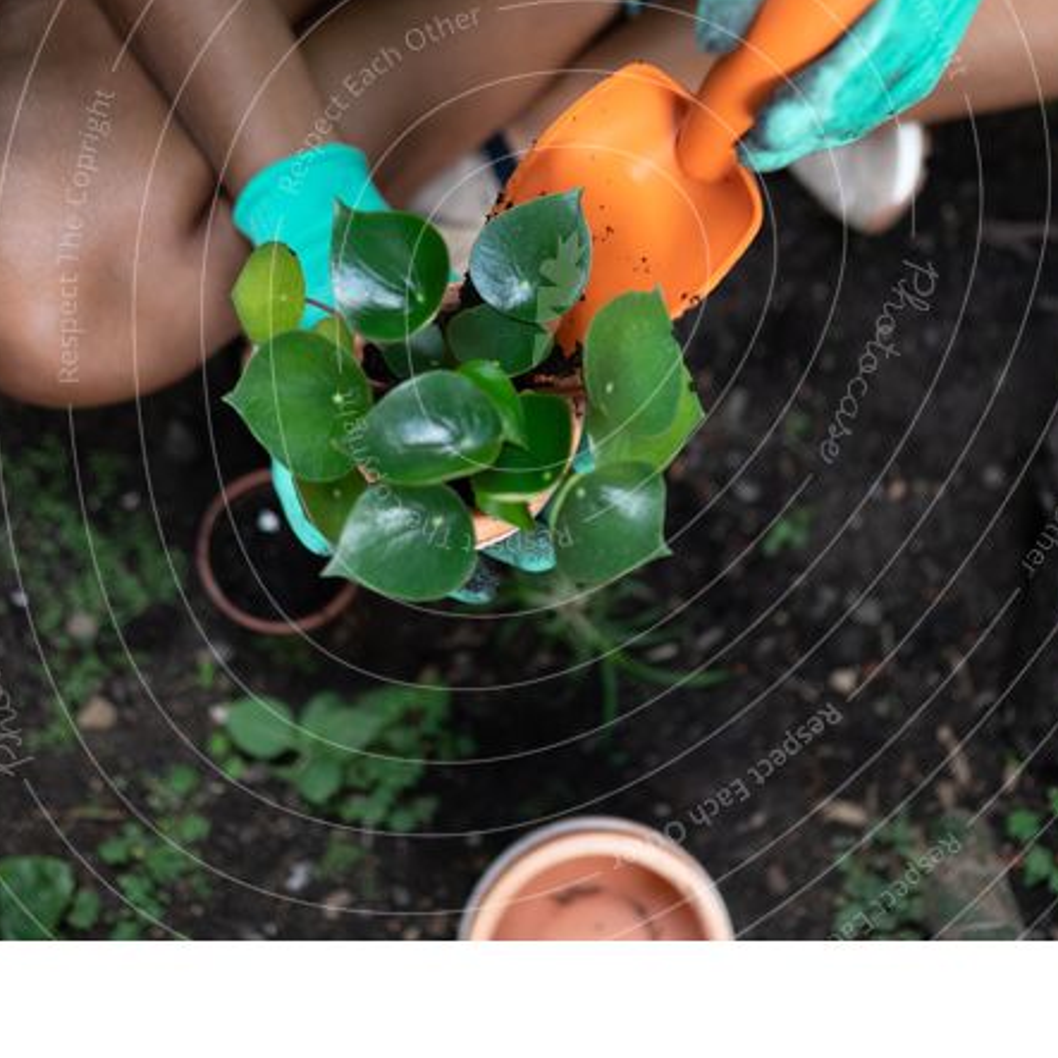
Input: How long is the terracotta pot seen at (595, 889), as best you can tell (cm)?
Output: Roughly 12.6 centimetres.
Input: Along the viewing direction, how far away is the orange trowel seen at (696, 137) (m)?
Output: Roughly 0.920 metres.
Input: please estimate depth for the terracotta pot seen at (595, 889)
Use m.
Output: Roughly 1.100 metres.
